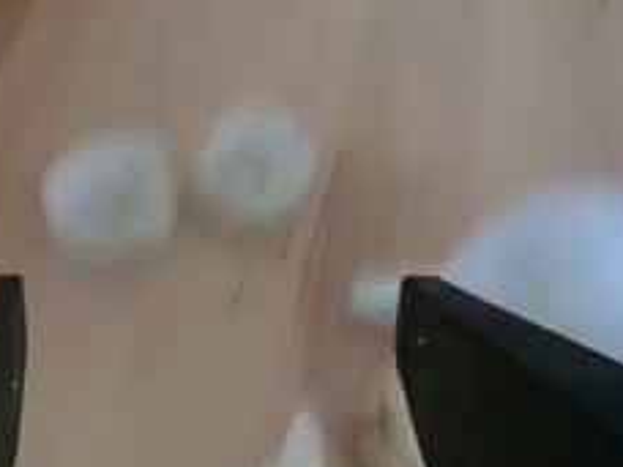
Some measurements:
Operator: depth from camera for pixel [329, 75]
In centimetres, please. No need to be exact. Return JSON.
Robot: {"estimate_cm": 31}
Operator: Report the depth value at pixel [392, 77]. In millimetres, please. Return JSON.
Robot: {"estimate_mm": 314}
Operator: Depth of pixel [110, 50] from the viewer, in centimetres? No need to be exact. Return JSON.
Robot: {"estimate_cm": 29}
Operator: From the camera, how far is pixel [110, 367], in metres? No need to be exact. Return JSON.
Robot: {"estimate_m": 0.23}
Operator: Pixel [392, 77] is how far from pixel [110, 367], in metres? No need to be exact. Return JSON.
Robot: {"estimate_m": 0.15}
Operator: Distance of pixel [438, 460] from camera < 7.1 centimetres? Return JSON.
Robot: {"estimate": false}
